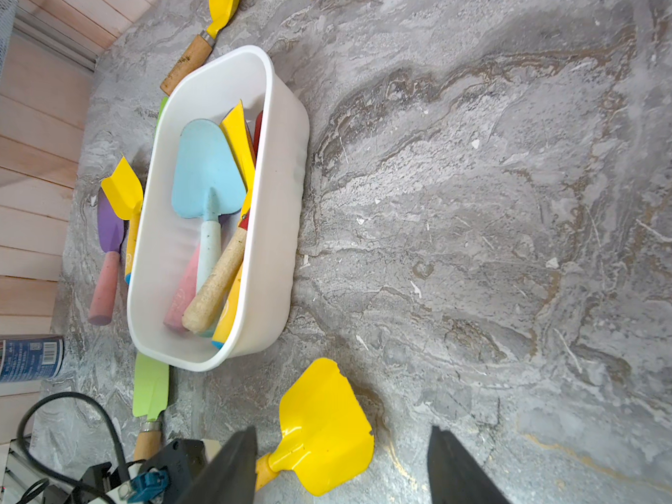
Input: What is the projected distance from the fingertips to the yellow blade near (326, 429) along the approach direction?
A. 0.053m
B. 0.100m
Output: B
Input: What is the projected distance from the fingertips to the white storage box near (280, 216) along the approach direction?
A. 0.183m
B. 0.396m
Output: A
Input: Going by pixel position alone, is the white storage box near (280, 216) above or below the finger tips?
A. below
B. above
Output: B
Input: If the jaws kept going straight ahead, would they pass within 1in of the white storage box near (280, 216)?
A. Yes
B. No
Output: B
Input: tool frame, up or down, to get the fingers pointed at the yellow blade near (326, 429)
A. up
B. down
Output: B
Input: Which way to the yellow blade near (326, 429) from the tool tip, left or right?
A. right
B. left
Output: B
